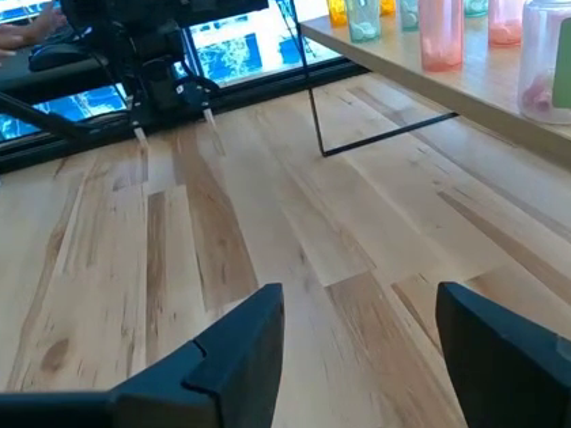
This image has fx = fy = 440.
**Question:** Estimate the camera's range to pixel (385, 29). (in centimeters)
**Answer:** ~34cm

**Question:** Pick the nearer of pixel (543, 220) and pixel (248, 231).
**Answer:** pixel (543, 220)

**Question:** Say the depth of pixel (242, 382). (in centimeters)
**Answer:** ~7cm

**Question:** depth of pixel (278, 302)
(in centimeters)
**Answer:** ~9cm

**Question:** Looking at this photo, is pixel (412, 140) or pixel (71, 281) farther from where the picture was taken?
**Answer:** pixel (412, 140)

